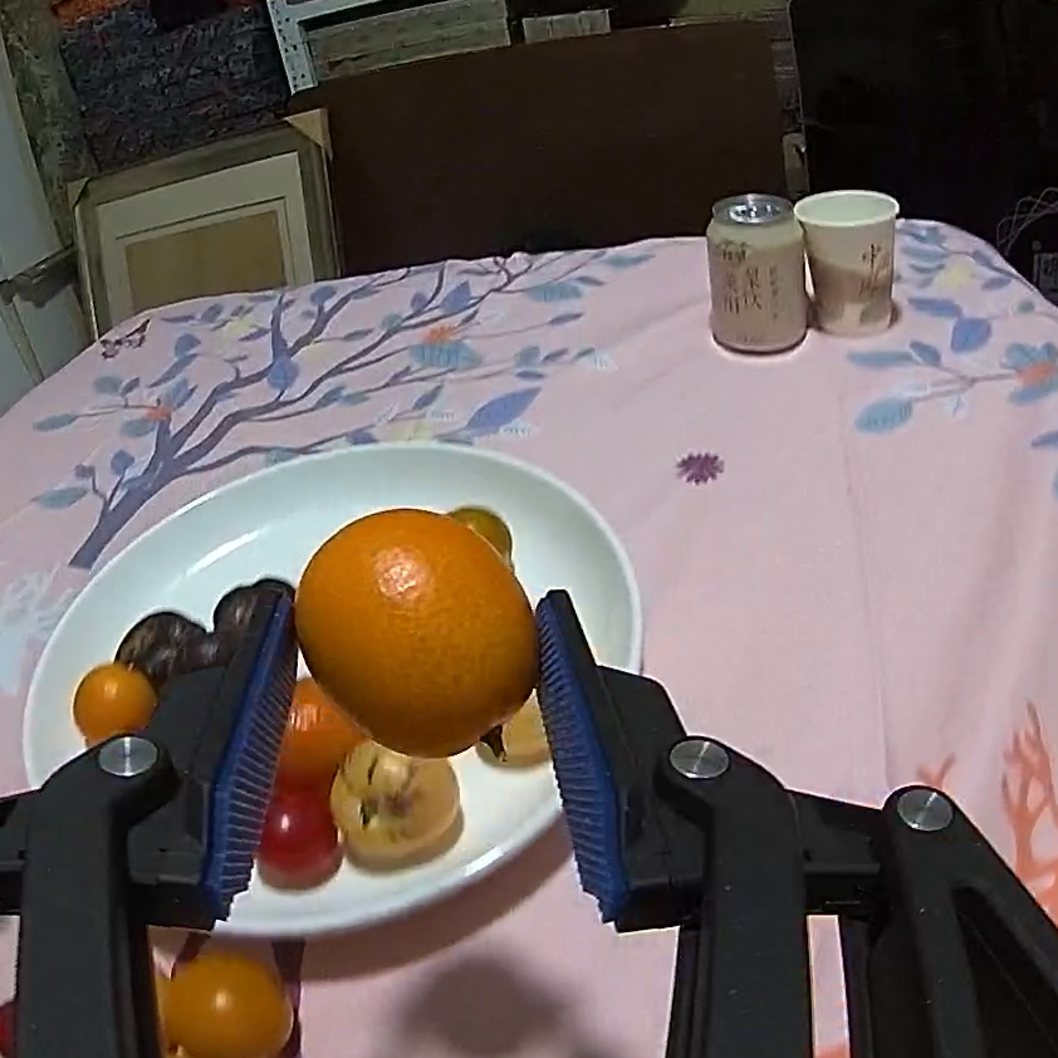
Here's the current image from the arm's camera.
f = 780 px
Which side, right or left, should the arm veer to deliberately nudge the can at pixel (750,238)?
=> right
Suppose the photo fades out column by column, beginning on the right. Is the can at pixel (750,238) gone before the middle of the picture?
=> yes
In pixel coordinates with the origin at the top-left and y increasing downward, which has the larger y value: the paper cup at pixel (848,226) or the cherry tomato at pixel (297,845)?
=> the cherry tomato
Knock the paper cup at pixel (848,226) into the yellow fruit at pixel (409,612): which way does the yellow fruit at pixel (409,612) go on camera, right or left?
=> left
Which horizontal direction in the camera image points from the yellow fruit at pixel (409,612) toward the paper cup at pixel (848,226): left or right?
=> right
